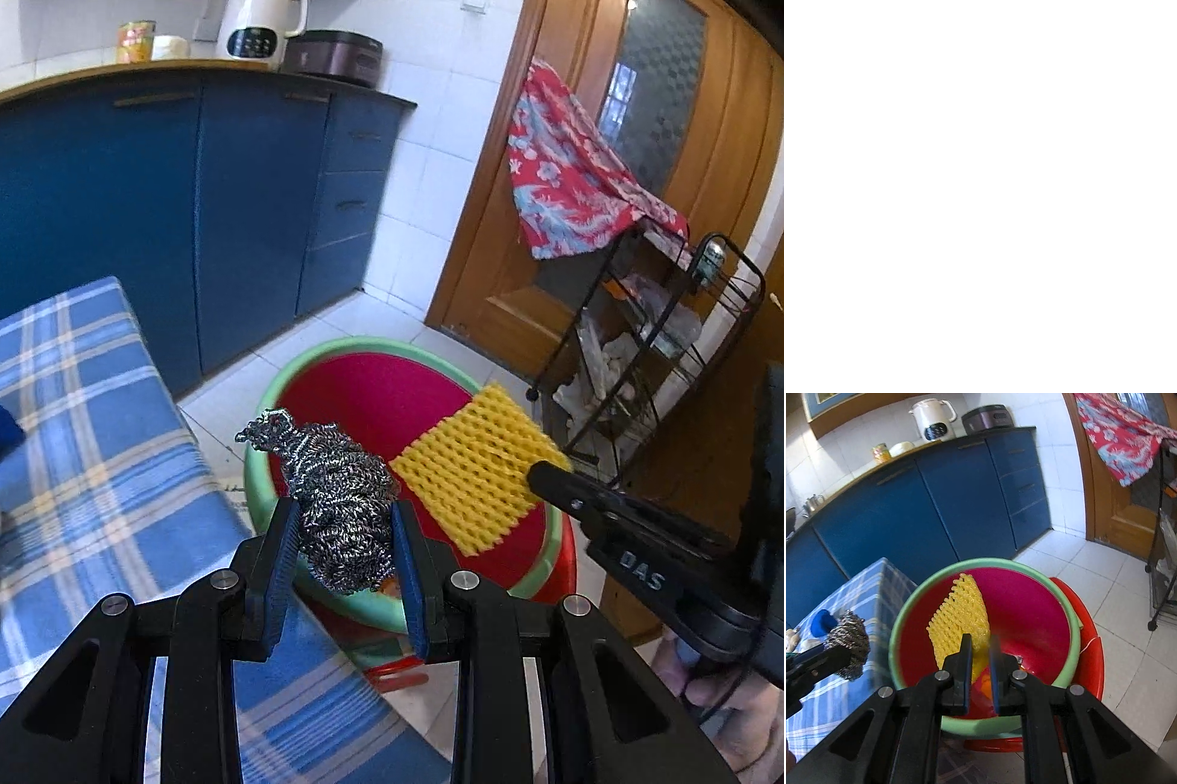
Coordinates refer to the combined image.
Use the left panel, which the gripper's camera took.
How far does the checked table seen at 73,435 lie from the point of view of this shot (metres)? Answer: The camera is 0.165 m from the checked table seen at 73,435.
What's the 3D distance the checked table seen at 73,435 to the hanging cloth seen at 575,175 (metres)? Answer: Close to 1.166 m.
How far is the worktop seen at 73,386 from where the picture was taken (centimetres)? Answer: That's 18.8 cm.
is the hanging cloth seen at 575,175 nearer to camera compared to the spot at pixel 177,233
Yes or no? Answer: no
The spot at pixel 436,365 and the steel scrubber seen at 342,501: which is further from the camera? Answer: the spot at pixel 436,365
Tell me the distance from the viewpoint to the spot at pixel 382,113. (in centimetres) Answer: Roughly 90.8 cm.
